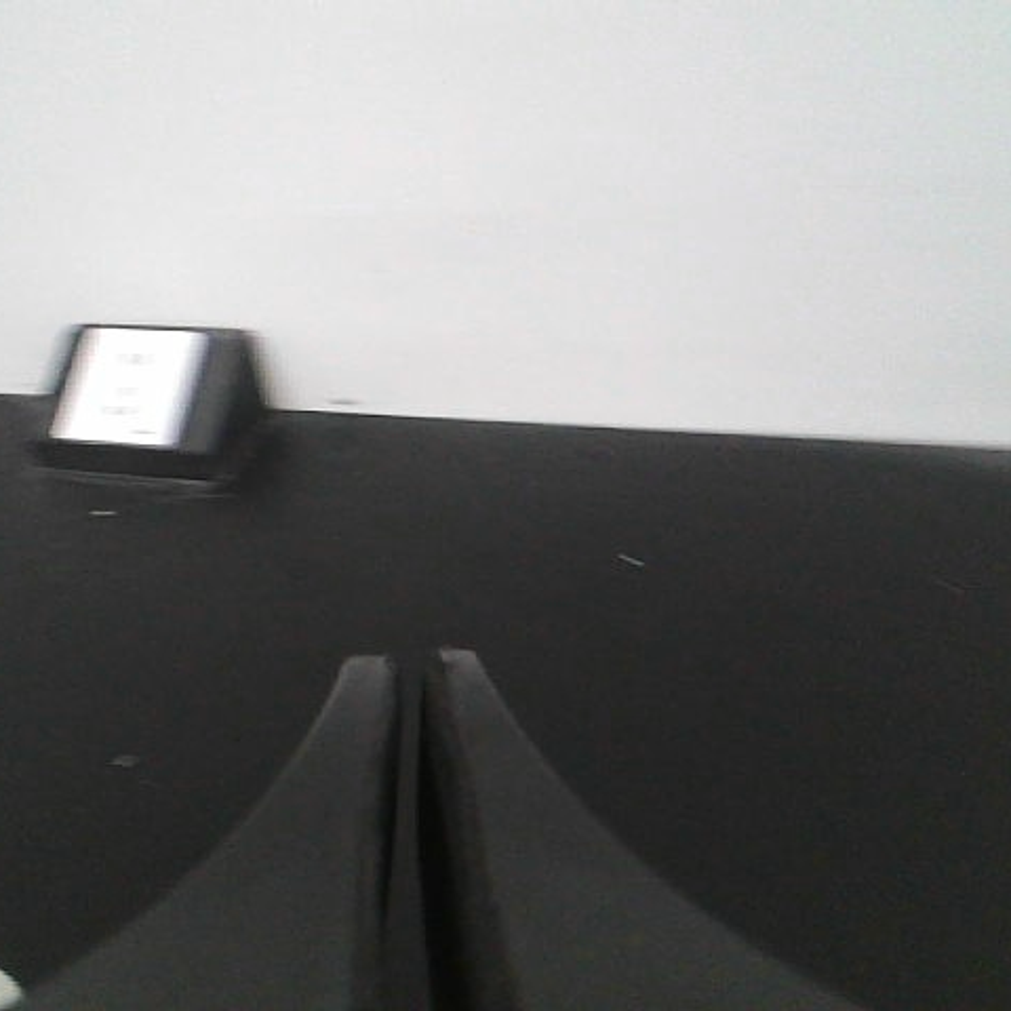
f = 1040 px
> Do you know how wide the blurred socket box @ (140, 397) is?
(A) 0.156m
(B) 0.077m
A
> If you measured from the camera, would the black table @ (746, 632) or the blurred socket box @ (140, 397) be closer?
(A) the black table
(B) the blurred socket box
A
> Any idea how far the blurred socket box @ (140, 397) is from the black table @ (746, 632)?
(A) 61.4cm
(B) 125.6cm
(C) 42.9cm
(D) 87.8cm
C
